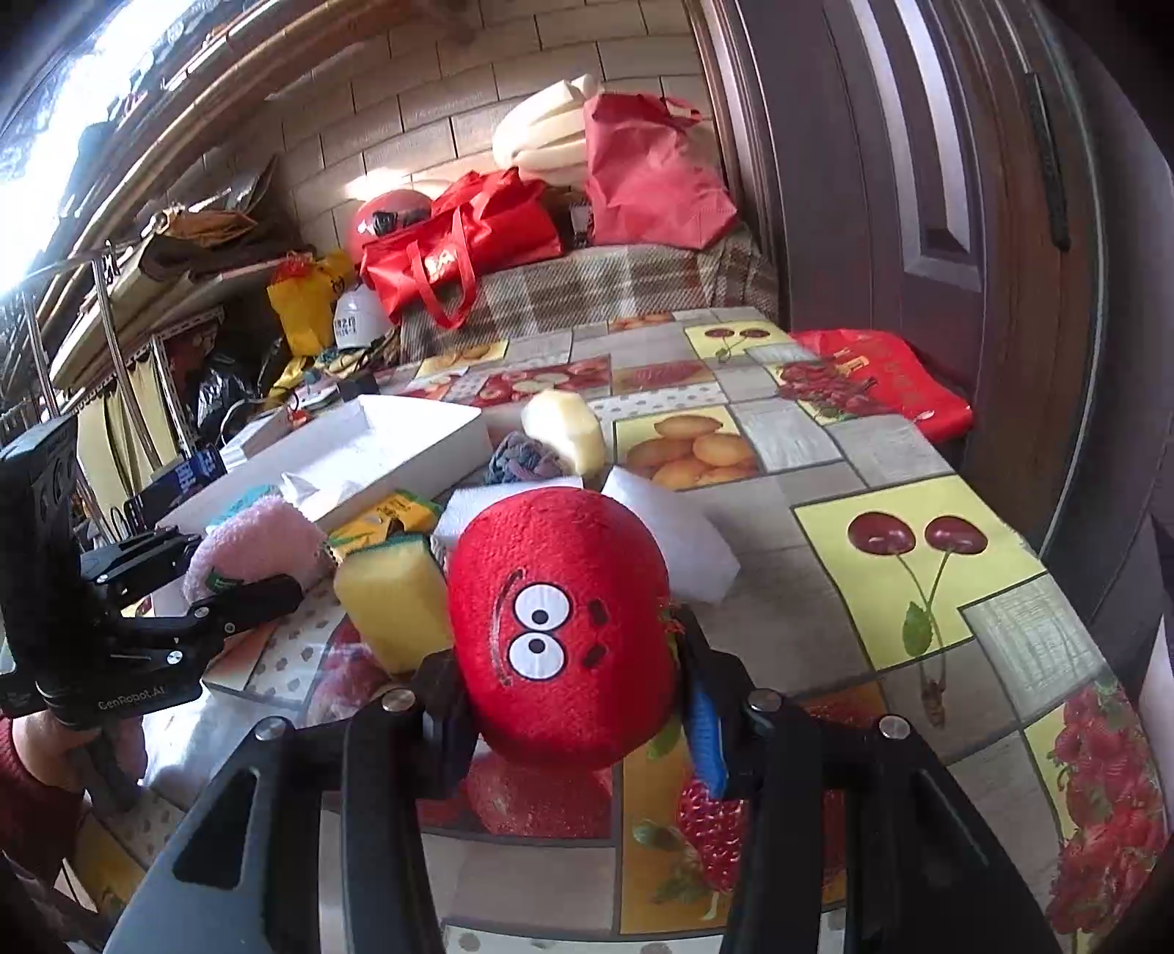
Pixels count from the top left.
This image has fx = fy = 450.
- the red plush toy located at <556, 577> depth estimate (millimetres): 83
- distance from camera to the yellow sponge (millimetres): 167
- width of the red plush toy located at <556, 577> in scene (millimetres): 43
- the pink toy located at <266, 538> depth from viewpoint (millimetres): 159
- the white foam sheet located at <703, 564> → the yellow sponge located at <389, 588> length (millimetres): 123
